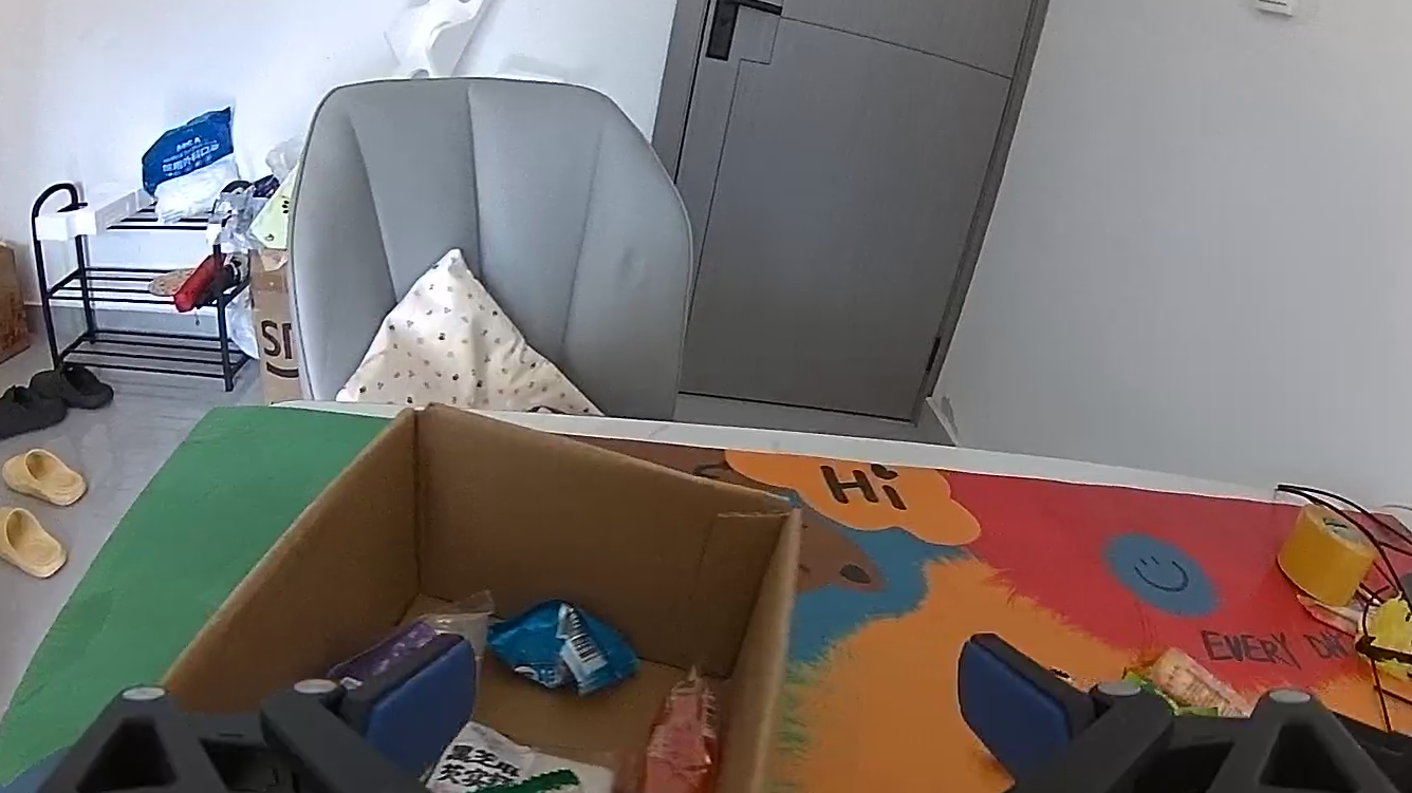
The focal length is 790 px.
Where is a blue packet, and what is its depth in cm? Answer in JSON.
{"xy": [564, 645], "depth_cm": 28.7}
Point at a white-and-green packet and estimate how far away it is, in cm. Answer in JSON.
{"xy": [516, 788], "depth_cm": 20.7}
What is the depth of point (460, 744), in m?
0.239
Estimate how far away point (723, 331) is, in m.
2.008
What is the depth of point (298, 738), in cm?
7.7
